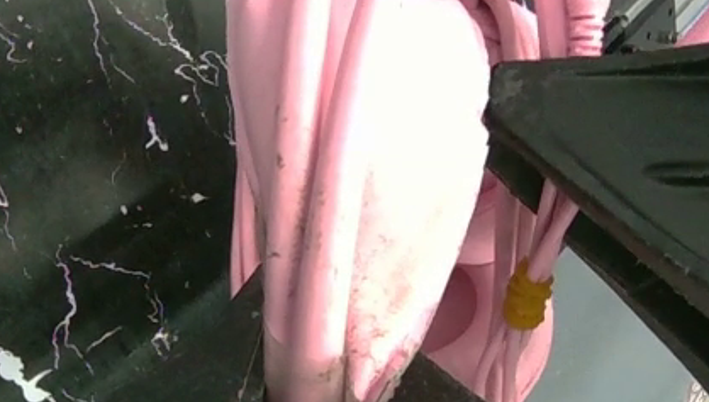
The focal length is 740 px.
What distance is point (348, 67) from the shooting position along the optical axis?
92mm

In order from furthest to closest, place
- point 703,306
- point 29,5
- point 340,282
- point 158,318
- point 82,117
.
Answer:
point 158,318 > point 82,117 > point 29,5 > point 703,306 > point 340,282

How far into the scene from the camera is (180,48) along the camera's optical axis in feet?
0.942

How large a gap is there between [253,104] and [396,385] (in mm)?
42

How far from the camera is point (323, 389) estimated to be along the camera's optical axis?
8.3cm

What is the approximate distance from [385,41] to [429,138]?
14 mm

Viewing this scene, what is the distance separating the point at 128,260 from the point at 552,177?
0.205 m

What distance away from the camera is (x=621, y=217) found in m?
0.123

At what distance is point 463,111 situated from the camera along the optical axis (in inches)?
4.01

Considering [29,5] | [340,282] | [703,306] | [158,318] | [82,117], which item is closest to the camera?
[340,282]

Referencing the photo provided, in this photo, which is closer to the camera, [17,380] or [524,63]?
[17,380]

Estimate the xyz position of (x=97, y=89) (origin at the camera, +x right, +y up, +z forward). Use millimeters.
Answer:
(-95, 41, 266)

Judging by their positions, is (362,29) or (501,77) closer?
(362,29)

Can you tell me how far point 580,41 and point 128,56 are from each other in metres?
0.180

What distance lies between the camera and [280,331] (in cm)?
8.5

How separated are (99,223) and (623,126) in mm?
209

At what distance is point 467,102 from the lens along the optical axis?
0.339 ft

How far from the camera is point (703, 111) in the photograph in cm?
12.7

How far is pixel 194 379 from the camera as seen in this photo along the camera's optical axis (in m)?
0.078

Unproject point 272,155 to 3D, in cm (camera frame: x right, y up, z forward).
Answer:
(-1.1, 0.6, 9.4)

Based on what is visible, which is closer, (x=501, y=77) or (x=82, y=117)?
(x=501, y=77)

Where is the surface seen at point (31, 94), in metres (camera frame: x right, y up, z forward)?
(-0.113, 0.037, 0.248)

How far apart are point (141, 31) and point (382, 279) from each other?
216 mm
